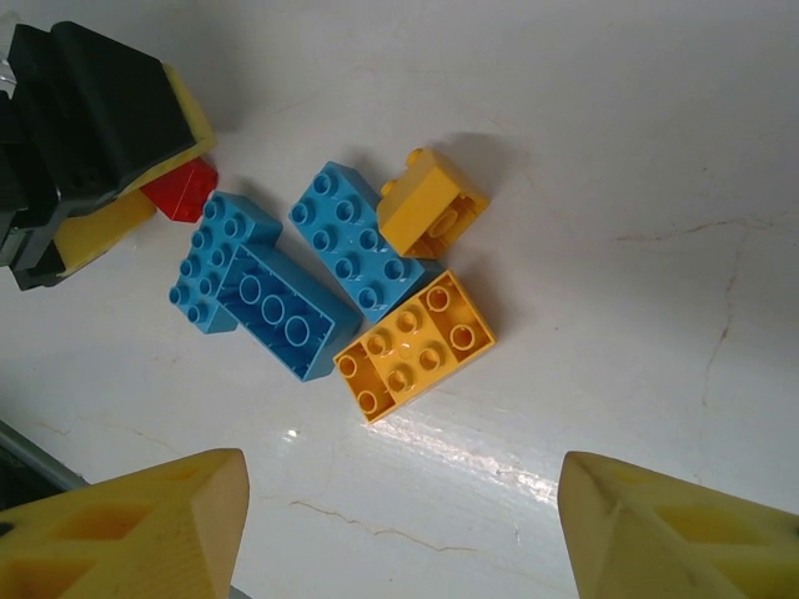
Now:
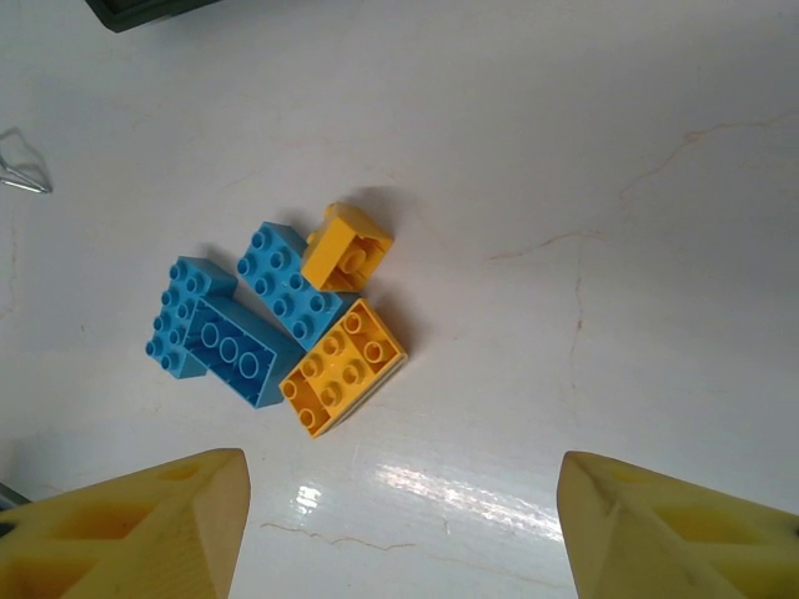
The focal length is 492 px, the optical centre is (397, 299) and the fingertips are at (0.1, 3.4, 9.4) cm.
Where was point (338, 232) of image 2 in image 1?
[436, 188]
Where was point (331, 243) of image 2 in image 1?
[424, 201]
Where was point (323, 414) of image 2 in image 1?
[386, 399]
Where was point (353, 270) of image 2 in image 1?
[440, 233]
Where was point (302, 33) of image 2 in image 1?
out of view
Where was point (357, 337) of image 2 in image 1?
[440, 316]
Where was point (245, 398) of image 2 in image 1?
[290, 368]
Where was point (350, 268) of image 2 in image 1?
[437, 232]
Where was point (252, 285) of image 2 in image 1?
[309, 236]
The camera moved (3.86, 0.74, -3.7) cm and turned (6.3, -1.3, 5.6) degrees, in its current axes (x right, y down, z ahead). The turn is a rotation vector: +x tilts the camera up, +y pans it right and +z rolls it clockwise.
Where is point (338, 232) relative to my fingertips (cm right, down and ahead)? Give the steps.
In image 1: (436, 188)
Lens distortion: small
Without the rotation = (436, 188) rotated by (-6.3, 1.3, -5.6) degrees = (438, 240)
Parallax in x = 438 - 338 = 100 px
Pixels from centre = 438 - 397 = 41 px
Depth = (focal length · move right - pixels from centre · move ahead) / parallax = (492 · 3.86 - 41 · (-3.7)) / 100 = (1899.12 - (-151.7)) / 100 = 2050.82 / 100 = 20.5 cm
Right of the camera = (x - centre x) · depth / focal length = (338 - 397) · 20.5 / 492 = -2.5 cm
Down from the camera = (y - centre y) · depth / focal length = (232 - 299) · 20.5 / 492 = -2.8 cm
From the fingertips = (right, down, depth) - fingertips = (-2.5, -2.8, 20.5) - (0.1, 3.4, 9.4) = (-2.6, -6.2, 11.1) cm
Is that point where the fingertips would close? no
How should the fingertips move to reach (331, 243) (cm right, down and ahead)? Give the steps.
In image 1: (424, 201)
Lens distortion: small
Without the rotation = (424, 201) rotated by (-6.3, 1.3, -5.6) degrees = (428, 253)
Parallax in x = 428 - 331 = 97 px
Pixels from centre = 428 - 397 = 31 px
Depth = (focal length · move right - pixels from centre · move ahead) / parallax = (492 · 3.86 - 31 · (-3.7)) / 97 = (1899.12 - (-114.7)) / 97 = 2013.82 / 97 = 20.8 cm
Right of the camera = (x - centre x) · depth / focal length = (331 - 397) · 20.8 / 492 = -2.8 cm
Down from the camera = (y - centre y) · depth / focal length = (243 - 299) · 20.8 / 492 = -2.4 cm
From the fingertips = (right, down, depth) - fingertips = (-2.8, -2.4, 20.8) - (0.1, 3.4, 9.4) = (-2.9, -5.8, 11.4) cm
Is that point where the fingertips would close? no
